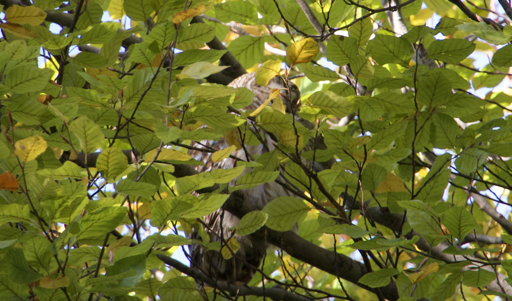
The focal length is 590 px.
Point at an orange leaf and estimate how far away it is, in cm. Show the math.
Location: (187, 14)
Opposite edges: (172, 20), (205, 7)
Span in pixels = √((205 − 172)² + (20 − 7)²) = 35 px
Actual span ≈ 5.9 cm
Distance from the camera = focal length × actual span ÷ span in pixels = 590 × 5.9 ÷ 35 = 99.5 cm
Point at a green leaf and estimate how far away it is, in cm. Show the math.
Location: (212, 117)
Opposite edges: (185, 112), (240, 123)
Span in pixels = √((240 − 185)² + (123 − 112)²) = 56 px
Actual span ≈ 10.2 cm
Distance from the camera = focal length × actual span ÷ span in pixels = 590 × 10.2 ÷ 56 = 107.5 cm
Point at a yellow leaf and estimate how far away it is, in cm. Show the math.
Location: (167, 155)
Opposite edges: (145, 155), (191, 156)
Span in pixels = √((191 − 145)² + (156 − 155)²) = 46 px
Actual span ≈ 7.8 cm
Distance from the camera = focal length × actual span ÷ span in pixels = 590 × 7.8 ÷ 46 = 100.0 cm
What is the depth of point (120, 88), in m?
1.124
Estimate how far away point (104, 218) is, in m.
0.936
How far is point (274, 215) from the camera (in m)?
1.265
